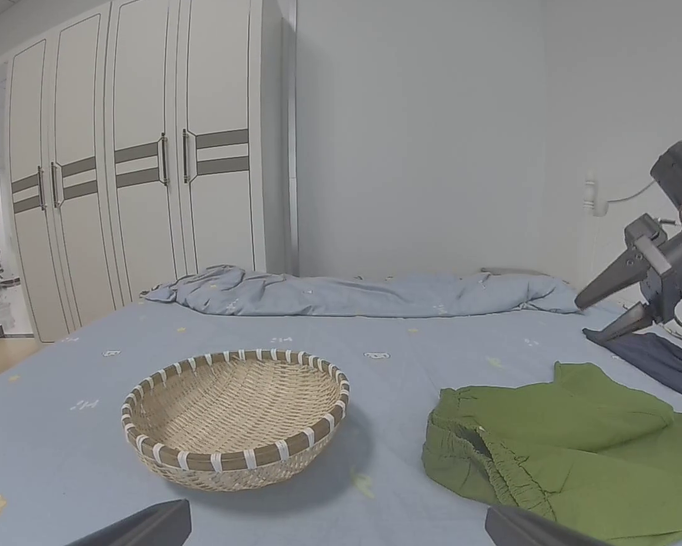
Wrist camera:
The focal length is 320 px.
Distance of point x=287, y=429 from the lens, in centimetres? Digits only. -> 38.3
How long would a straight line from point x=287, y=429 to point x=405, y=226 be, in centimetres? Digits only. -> 169.2
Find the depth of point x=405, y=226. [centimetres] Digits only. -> 194.1
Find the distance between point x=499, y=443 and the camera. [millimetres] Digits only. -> 274
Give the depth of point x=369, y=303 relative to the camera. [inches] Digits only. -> 37.4
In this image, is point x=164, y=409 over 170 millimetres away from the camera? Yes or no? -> yes
